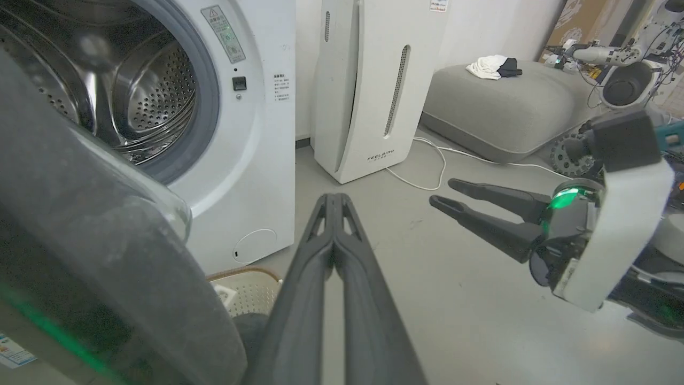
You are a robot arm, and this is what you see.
- the point at (71, 90)/the point at (554, 174) farther from lens: the point at (554, 174)
- depth at the point at (365, 52): 71.5 centimetres
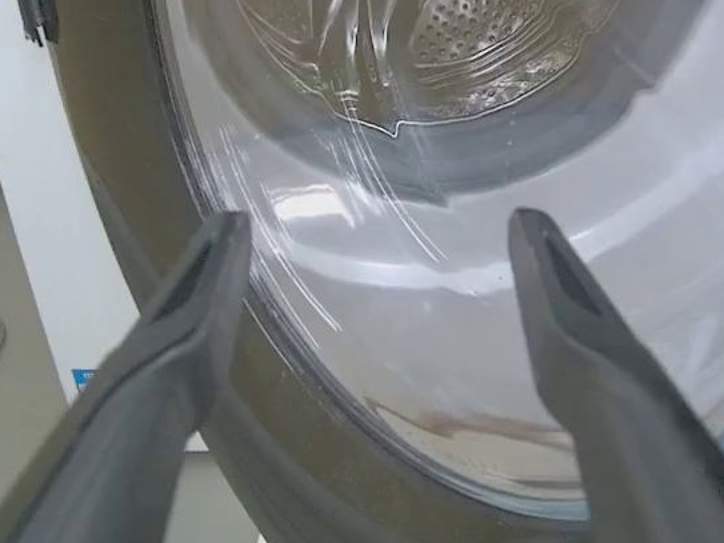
- the point at (23, 368)/the point at (210, 486) farther from lens: the point at (23, 368)
- depth at the point at (48, 132): 42.9 centimetres
